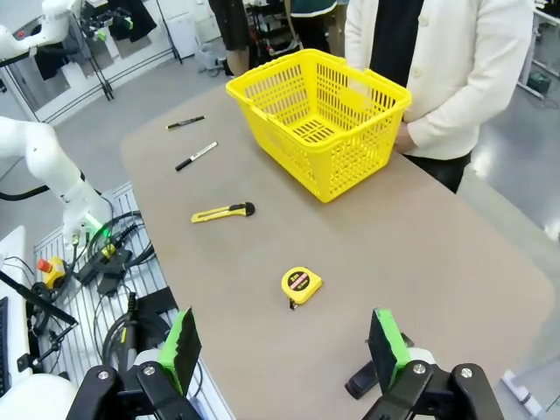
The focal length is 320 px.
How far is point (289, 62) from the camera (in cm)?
72.8
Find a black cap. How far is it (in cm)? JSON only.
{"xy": [183, 164], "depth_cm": 82.6}
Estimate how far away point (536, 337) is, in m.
0.392
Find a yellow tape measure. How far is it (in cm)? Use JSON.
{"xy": [301, 284], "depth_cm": 53.1}
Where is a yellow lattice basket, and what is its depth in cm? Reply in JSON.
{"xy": [319, 119], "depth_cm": 83.0}
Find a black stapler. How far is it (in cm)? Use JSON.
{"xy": [361, 381], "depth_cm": 41.7}
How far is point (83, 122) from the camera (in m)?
3.265
